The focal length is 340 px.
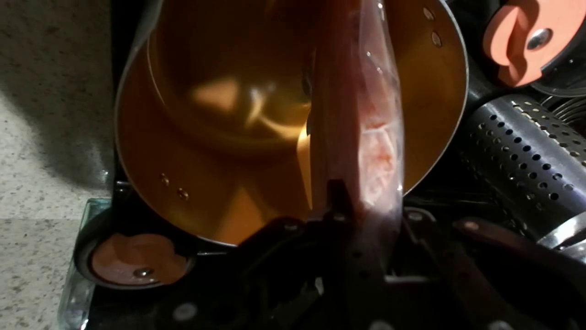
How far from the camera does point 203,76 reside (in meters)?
0.313

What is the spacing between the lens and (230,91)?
1.088ft

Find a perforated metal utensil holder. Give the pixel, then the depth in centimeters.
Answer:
(530,160), 37.1 centimeters

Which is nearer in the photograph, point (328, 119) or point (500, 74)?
point (328, 119)

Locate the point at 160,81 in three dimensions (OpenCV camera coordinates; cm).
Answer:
(-11.6, -7.2, 28.8)

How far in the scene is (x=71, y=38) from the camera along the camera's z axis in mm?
309

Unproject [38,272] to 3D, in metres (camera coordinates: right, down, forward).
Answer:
(-0.297, 0.124, 0.387)

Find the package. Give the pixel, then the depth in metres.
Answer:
[362, 114], 0.135 metres

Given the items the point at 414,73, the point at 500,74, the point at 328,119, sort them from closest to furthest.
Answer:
1. the point at 328,119
2. the point at 500,74
3. the point at 414,73

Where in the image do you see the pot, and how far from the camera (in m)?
(169, 160), 0.272 m

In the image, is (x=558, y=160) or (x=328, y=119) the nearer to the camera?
(x=328, y=119)

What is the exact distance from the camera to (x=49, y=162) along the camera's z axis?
38.6 cm

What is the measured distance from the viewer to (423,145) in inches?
10.80

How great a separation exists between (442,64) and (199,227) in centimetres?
21.4

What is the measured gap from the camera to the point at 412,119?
0.947 ft

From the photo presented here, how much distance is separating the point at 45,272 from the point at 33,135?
15.8 centimetres

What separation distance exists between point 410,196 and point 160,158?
378 mm

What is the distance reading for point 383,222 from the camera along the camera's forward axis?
0.127 m

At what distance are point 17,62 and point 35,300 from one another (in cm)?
25.0

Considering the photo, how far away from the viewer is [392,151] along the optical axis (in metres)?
0.132
